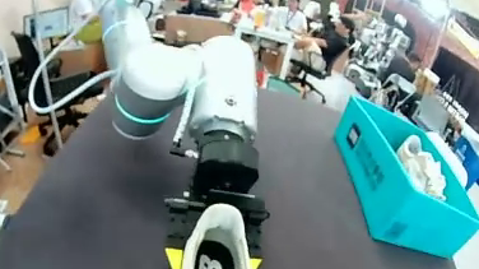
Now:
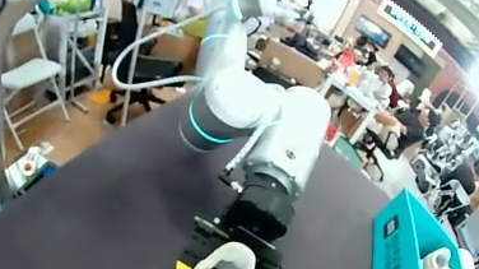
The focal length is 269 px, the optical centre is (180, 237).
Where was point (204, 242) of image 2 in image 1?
[183, 220]
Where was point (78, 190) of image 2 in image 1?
[42, 225]
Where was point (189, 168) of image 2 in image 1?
[138, 160]
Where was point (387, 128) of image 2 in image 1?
[306, 49]
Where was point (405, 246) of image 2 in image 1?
[375, 146]
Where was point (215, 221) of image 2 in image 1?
[186, 195]
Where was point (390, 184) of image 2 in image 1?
[334, 102]
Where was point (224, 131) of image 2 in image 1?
[158, 108]
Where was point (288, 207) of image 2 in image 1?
[250, 150]
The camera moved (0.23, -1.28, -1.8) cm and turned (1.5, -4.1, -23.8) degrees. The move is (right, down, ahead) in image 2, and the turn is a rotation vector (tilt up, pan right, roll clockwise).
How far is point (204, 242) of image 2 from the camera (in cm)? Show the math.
Same point in image 1: (183, 220)
Lens distortion: small
With the camera's turn undone = (183, 220) rotated by (-1.5, 4.1, 23.8) degrees = (207, 233)
Disparity in y = 233 - 242 = -9 px, too small to triangulate
Estimated depth ~ 33.9 cm
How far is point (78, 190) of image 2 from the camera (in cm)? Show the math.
Same point in image 1: (42, 225)
Lens distortion: too large to triangulate
Estimated depth ~ 42.2 cm
